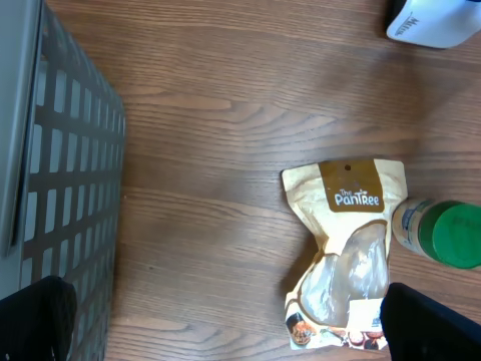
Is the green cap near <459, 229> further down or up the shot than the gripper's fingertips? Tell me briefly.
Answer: In the shot, the green cap near <459, 229> appears further up.
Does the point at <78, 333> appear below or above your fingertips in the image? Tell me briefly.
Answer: The point at <78, 333> appears below the fingertips in the image.
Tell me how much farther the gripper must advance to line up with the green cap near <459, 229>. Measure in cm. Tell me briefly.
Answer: Close to 19.7 centimeters.
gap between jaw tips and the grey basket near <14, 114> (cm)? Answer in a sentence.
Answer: It measures 10.9 centimeters.
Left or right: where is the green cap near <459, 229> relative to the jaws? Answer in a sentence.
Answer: The answer is right.
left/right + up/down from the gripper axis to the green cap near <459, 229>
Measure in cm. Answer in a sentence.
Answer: Shift 23.2 centimeters to the right and 11.1 centimeters down.
